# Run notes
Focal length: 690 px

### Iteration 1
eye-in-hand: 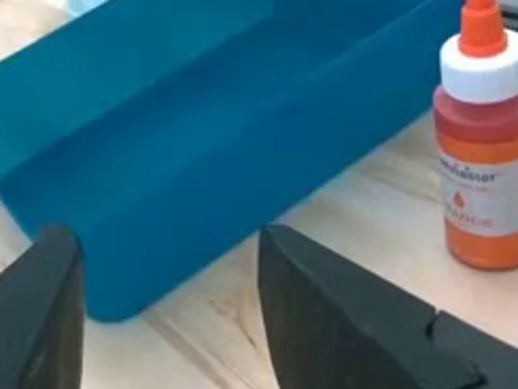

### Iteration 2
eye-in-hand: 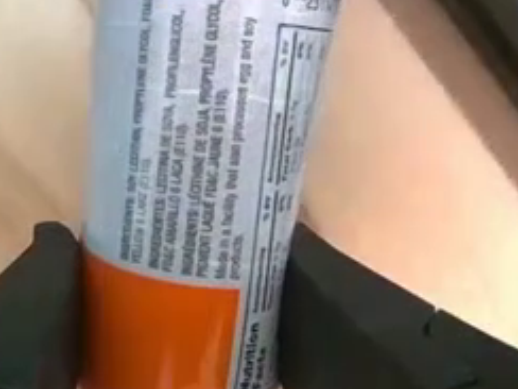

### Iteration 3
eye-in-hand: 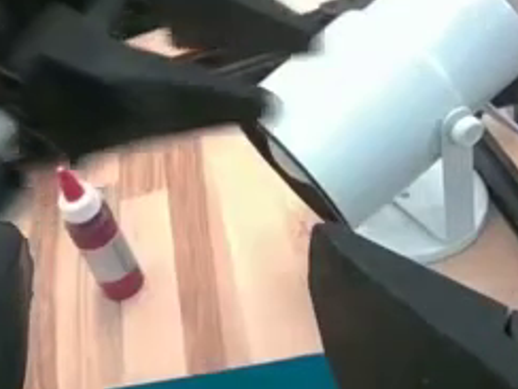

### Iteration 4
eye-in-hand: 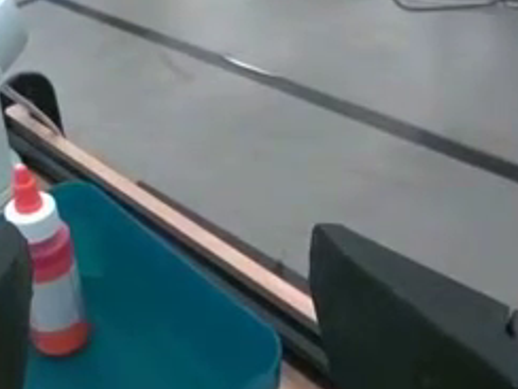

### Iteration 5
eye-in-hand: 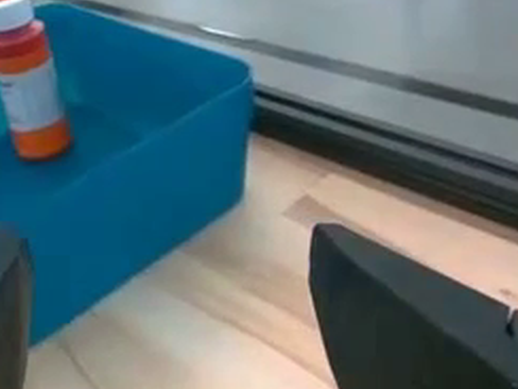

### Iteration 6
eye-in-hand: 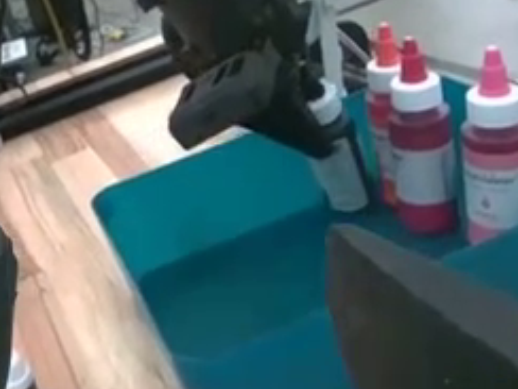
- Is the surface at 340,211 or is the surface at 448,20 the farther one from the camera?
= surface at 448,20
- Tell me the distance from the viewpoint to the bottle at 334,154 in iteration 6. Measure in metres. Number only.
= 0.446
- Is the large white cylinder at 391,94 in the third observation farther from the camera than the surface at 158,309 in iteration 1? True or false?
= true
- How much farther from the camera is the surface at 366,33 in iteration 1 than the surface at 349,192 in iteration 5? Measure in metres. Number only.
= 0.080
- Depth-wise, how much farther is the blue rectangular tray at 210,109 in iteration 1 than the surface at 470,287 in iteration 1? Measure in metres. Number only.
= 0.132
